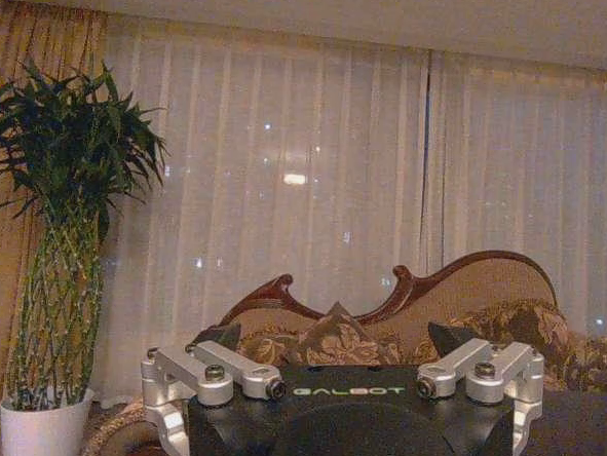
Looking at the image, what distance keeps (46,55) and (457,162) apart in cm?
258.8

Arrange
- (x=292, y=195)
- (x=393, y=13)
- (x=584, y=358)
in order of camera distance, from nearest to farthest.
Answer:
(x=584, y=358)
(x=393, y=13)
(x=292, y=195)

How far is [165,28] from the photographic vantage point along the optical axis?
258.6 cm

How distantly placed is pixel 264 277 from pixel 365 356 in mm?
1071

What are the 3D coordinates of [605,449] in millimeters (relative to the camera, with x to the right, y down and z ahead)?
(376, 276, 484)

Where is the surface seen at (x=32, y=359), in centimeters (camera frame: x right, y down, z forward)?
(-114.5, 55.8, 171.7)

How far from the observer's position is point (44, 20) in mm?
2405

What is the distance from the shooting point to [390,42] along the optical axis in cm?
252.5

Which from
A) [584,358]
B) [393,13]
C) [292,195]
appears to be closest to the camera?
[584,358]

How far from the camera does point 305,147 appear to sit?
2594 mm

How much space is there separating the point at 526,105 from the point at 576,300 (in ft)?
4.512

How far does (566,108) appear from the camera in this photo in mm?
2764

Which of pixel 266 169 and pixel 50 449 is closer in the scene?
pixel 50 449

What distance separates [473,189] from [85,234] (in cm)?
229.4

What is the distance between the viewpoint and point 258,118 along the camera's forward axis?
2.590 m

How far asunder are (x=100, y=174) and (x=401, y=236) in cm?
175.0

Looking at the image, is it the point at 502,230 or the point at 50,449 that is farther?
the point at 502,230

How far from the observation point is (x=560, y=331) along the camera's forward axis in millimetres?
1709

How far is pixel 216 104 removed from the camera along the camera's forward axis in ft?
8.472

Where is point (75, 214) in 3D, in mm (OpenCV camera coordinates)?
(-975, -58, 1753)

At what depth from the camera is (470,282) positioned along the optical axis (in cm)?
195.0

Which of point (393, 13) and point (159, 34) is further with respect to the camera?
point (159, 34)

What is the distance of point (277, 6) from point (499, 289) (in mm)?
1866
